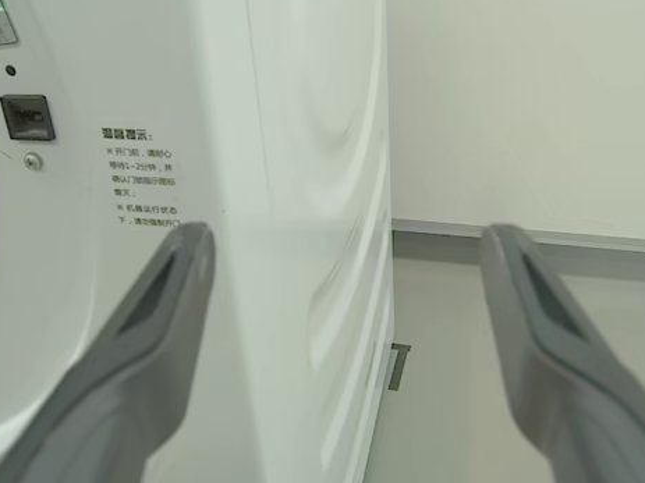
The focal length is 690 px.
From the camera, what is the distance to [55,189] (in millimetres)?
301

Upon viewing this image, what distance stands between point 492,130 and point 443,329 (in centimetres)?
25.5

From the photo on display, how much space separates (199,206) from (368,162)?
1.128 ft

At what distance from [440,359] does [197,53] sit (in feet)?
2.059

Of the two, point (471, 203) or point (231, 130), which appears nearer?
point (231, 130)

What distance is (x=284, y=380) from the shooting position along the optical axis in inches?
14.28

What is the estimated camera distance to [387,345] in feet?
2.643

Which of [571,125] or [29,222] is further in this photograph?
[571,125]

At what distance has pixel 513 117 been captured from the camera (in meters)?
0.834

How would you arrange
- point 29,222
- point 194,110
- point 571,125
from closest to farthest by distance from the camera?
1. point 194,110
2. point 29,222
3. point 571,125

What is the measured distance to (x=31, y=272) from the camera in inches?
12.98

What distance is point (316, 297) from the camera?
0.425m

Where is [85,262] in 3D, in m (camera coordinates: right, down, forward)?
(-0.108, 0.009, 0.307)

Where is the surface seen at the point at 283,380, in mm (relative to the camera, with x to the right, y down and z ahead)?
(-22, 73, 363)

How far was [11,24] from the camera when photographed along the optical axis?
0.874 feet

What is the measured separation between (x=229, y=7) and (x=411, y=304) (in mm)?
686

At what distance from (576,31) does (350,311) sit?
457mm

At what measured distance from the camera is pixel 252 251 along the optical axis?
302mm

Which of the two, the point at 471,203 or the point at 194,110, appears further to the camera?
the point at 471,203

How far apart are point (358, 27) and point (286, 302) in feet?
0.851

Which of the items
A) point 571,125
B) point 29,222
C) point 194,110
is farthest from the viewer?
point 571,125

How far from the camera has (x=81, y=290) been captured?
314 millimetres

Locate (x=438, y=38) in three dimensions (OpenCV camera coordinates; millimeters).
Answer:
(134, -244, 810)
